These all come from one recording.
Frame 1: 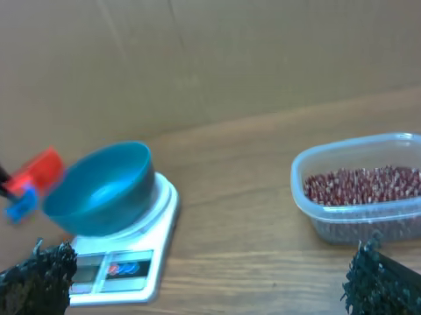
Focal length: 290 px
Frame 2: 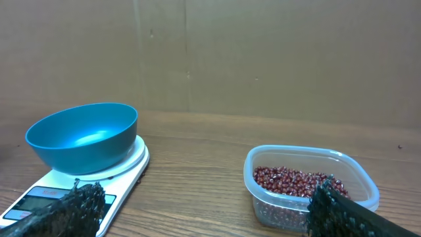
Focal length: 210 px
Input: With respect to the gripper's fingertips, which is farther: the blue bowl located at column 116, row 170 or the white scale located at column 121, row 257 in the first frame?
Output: The blue bowl.
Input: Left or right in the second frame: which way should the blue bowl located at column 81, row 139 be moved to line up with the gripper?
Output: Right.
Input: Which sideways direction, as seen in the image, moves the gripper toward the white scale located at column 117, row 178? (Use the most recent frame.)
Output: Left.
